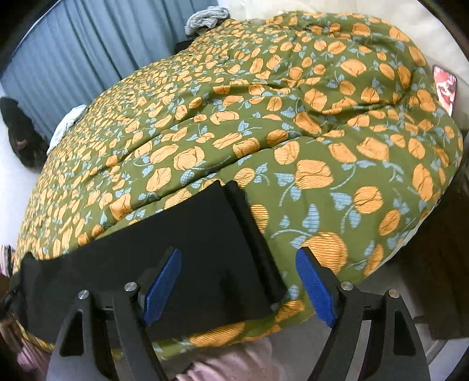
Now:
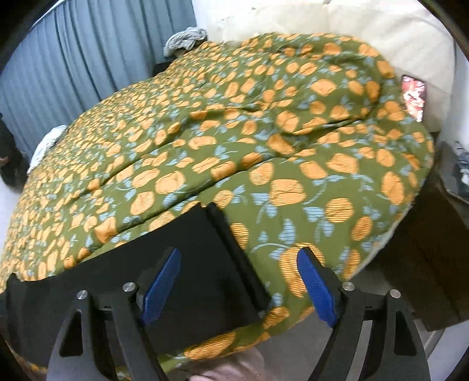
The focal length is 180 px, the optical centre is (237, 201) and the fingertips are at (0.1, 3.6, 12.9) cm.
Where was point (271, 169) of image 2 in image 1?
[297, 148]
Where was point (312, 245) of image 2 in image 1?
[337, 235]
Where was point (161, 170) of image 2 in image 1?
[180, 145]
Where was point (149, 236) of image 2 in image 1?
[163, 215]
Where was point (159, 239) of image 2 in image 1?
[173, 219]
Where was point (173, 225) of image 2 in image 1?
[189, 204]
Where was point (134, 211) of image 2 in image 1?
[150, 187]
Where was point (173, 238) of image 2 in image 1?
[187, 220]
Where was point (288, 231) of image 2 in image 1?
[312, 217]
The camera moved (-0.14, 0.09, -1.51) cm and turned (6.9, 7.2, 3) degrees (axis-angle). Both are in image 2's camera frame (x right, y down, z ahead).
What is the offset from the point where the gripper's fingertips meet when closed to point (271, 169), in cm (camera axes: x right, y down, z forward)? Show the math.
Same point in image 1: (297, 148)
Lens distortion: small
With the camera's turn undone = (297, 148) rotated by (-6.9, -7.2, -3) degrees = (269, 170)
Disparity in x = 269 - 271 = -2 px, too small to triangulate
Depth by eye ≈ 21.5 cm
Right of the camera ≈ 4.2 cm
Down from the camera ≈ -4.0 cm
Offset = (right, down, depth) - fingertips = (4.2, -4.0, 21.5) - (0.1, 3.6, 12.9) = (4.1, -7.6, 8.6) cm
Between the fingers? no
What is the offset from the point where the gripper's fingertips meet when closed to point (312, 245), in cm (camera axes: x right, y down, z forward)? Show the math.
Same point in image 1: (337, 235)
Lens distortion: too large to triangulate
Depth by eye ≈ 15.3 cm
Right of the camera ≈ 7.0 cm
Down from the camera ≈ 4.0 cm
Offset = (right, down, depth) - fingertips = (7.0, 4.0, 15.3) - (0.1, 3.6, 12.9) = (6.9, 0.4, 2.4) cm
Between the fingers? no
